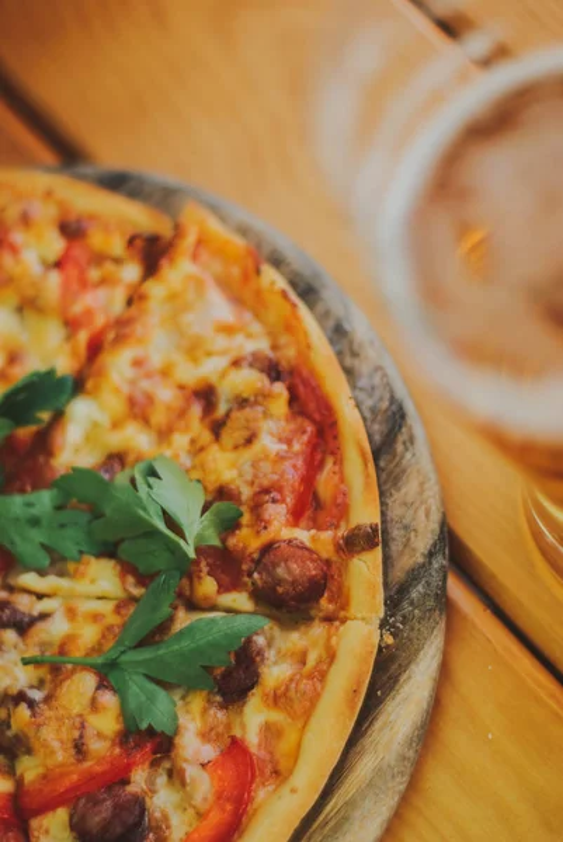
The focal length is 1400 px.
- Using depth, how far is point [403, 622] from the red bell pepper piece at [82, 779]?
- 110mm
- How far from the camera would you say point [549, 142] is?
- 365mm
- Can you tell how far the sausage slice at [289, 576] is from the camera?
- 431mm
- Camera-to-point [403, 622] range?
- 440mm
